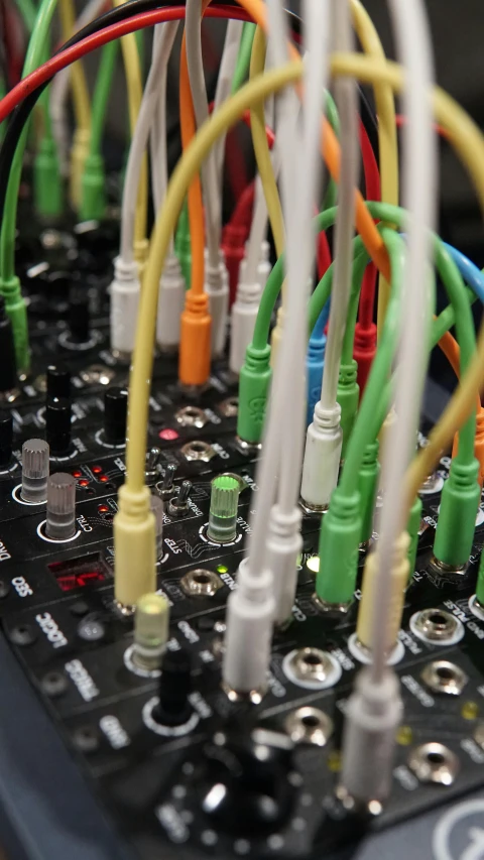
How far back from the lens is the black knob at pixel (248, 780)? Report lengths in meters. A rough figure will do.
0.27m
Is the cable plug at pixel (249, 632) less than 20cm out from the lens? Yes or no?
No
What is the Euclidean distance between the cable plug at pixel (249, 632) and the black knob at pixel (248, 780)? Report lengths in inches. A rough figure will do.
1in
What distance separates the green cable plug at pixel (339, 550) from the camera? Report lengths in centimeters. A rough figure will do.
30cm
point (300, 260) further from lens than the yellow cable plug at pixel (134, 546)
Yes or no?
No
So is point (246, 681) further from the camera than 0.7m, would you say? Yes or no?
No
